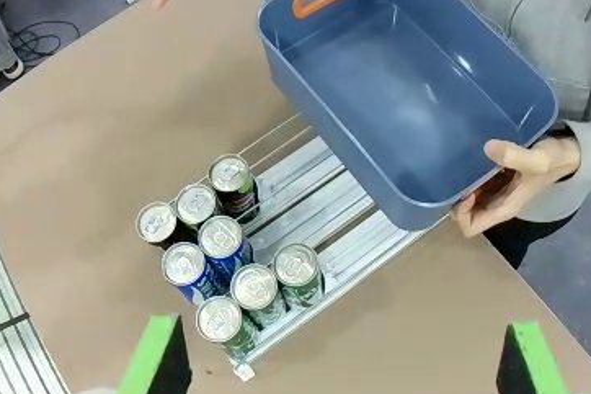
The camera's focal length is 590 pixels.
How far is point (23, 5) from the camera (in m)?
2.193
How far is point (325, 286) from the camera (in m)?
0.770
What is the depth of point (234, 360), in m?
0.723
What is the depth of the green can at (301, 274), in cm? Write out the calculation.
Physical size ≈ 4.5 cm
Opposite edges: (280, 282), (318, 269)
Size in pixels = √((318 − 280)² + (282 − 269)²) = 40 px
Depth = focal length × physical size ÷ size in pixels = 590 × 4.5 ÷ 40 = 66.4 cm
